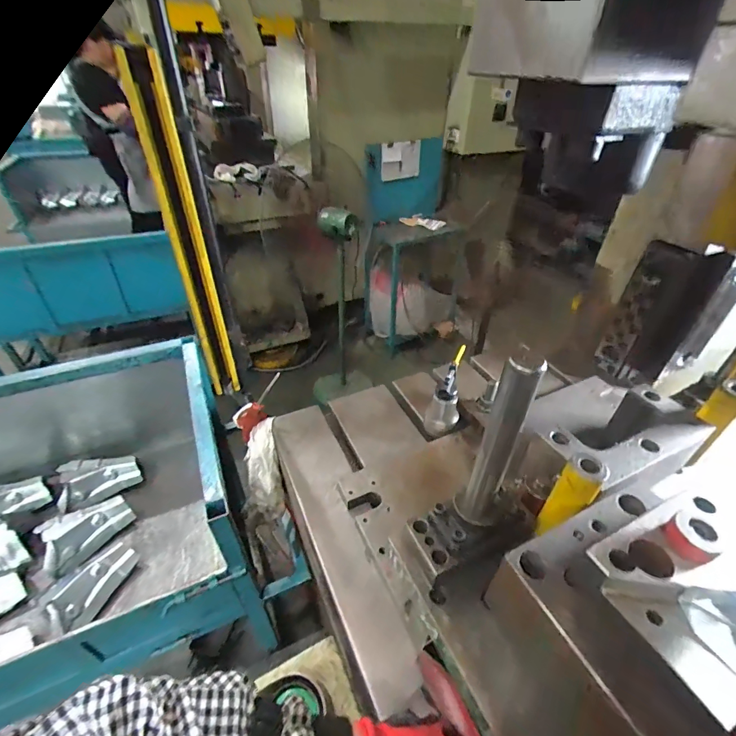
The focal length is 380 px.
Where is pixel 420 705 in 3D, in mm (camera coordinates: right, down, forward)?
(60, 386, 437)

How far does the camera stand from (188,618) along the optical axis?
0.85 metres

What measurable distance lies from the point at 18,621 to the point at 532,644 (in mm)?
1126

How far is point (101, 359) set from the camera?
103.7 cm

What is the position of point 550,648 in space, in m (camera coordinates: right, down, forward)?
(0.189, 0.292, 0.397)

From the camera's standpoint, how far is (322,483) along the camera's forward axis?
72.5cm

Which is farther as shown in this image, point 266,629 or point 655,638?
point 266,629

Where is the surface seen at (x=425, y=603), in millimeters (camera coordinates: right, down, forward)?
(66, 273, 442)

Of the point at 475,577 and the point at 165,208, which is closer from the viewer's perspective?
the point at 475,577

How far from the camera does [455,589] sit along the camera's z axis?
44.8 cm

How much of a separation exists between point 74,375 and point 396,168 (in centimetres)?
218.5

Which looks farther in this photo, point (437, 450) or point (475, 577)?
point (437, 450)

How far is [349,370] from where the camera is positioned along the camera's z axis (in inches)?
96.12

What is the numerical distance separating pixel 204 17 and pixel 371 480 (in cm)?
241.4

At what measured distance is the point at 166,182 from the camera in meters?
0.57

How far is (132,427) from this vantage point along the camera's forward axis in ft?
3.85

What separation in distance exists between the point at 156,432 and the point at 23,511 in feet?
1.26

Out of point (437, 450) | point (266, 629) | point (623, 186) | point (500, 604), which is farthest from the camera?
point (266, 629)

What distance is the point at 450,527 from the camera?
446 millimetres

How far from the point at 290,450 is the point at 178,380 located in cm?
67.1

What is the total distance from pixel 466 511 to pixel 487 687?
167 millimetres

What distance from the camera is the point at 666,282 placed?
36.5 centimetres

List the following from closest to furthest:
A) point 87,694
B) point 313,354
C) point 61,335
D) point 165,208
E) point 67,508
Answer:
point 87,694 < point 165,208 < point 67,508 < point 61,335 < point 313,354
